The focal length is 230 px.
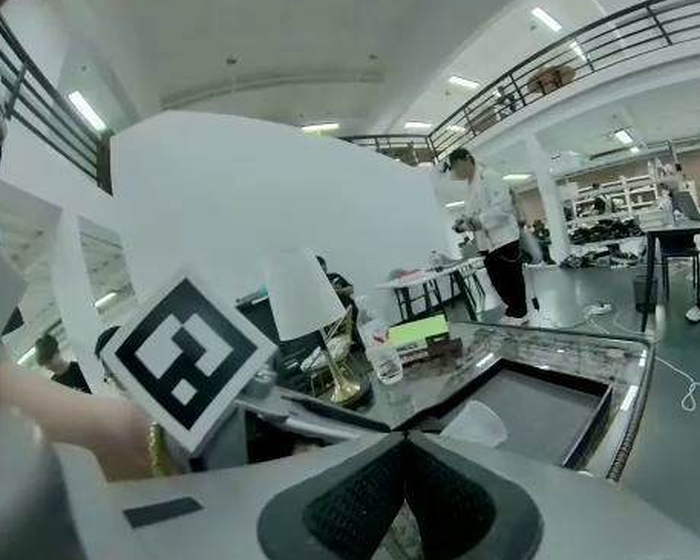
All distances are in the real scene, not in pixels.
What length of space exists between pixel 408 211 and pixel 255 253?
2046 millimetres

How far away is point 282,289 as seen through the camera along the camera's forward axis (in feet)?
1.564

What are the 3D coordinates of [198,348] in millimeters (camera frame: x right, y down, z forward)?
(-69, 28, 97)

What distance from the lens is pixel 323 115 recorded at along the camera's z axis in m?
4.611

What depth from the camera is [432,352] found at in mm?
565

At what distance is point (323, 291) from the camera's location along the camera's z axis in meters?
0.486

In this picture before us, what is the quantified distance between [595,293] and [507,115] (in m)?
3.408

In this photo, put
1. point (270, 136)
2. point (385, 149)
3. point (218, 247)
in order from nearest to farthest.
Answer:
point (218, 247)
point (270, 136)
point (385, 149)

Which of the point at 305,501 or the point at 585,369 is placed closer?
the point at 305,501

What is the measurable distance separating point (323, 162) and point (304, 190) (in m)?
0.460

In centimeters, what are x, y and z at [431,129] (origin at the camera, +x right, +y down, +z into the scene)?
(165.9, -350.7, 475.3)

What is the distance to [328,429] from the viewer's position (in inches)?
4.62

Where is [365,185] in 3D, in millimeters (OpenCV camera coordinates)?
(166, -1218, 2984)

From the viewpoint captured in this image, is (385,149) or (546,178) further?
(385,149)

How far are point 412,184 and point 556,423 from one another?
11.748ft

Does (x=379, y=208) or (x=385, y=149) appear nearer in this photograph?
(x=379, y=208)

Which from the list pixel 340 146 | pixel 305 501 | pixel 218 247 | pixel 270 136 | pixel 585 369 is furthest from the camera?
pixel 340 146

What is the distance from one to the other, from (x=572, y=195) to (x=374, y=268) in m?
3.486

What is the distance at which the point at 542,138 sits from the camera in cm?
277.8

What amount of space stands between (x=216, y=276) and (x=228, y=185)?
3.098 ft

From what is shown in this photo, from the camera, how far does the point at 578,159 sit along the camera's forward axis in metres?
2.499

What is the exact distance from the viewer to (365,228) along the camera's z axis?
2902 mm

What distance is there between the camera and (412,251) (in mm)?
3134
